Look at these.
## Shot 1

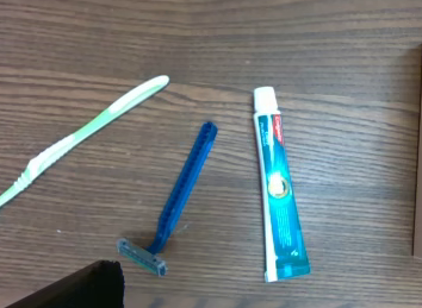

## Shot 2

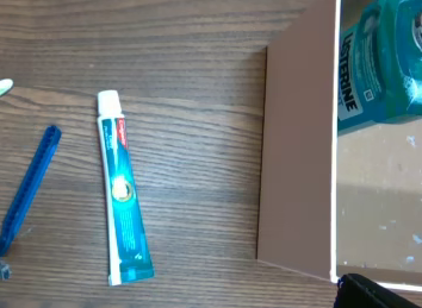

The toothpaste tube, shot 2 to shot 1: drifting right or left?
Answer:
Right.
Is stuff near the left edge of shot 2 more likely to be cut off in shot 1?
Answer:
No.
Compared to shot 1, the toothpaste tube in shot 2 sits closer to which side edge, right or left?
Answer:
Left.
